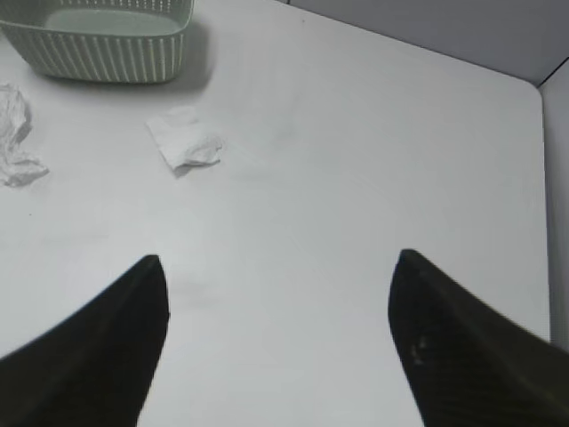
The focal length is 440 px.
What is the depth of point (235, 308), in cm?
42.0
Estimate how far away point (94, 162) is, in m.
0.47
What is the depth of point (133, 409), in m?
0.10
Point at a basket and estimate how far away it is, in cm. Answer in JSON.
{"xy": [93, 40], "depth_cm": 44.6}
